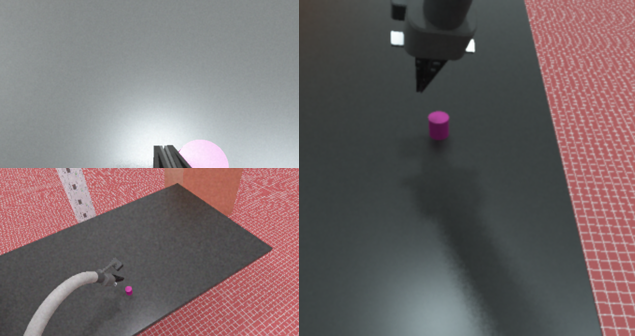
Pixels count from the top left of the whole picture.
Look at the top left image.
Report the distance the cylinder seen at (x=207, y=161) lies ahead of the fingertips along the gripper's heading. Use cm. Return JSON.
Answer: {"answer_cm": 4.2}
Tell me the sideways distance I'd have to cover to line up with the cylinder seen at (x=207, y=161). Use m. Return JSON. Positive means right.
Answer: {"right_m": 0.041}
